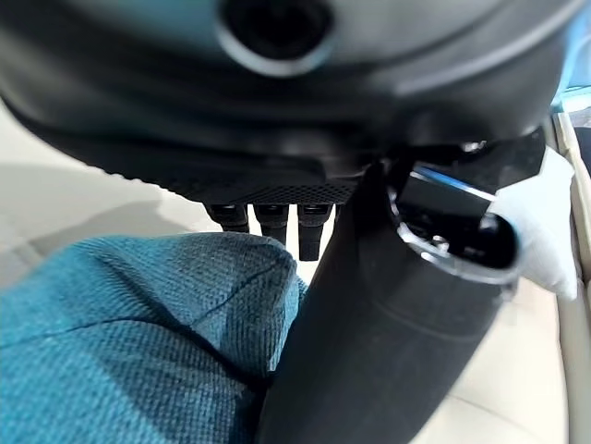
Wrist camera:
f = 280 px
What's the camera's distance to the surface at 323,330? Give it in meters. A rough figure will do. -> 0.07 m
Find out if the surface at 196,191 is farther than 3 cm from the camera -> yes
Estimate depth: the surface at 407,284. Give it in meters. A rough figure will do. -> 0.05 m
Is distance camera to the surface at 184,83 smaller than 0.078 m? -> yes
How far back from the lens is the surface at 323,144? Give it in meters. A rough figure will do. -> 0.06 m
